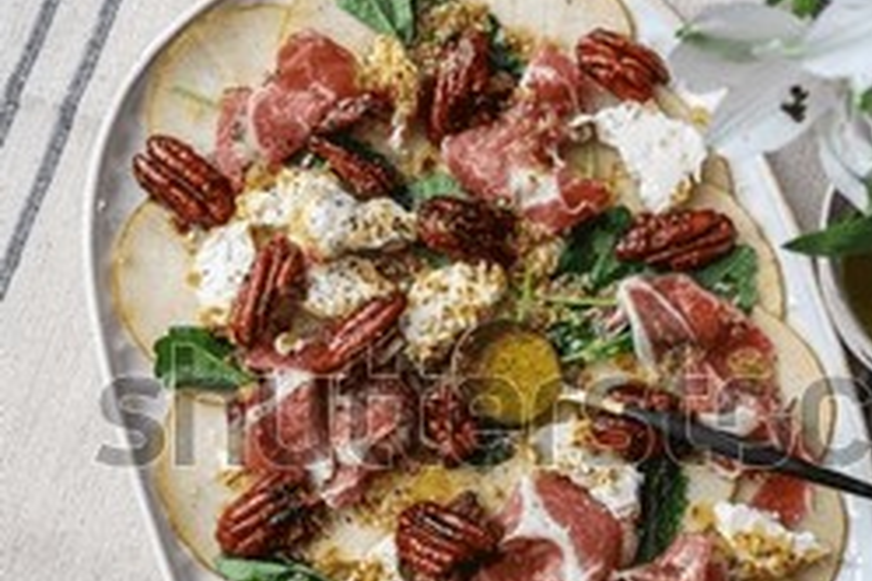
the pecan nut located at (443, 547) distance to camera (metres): 1.022
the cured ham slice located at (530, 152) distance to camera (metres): 1.032
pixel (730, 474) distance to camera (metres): 1.028
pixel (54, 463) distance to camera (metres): 1.069
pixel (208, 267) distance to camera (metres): 1.040
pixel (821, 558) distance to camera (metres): 1.027
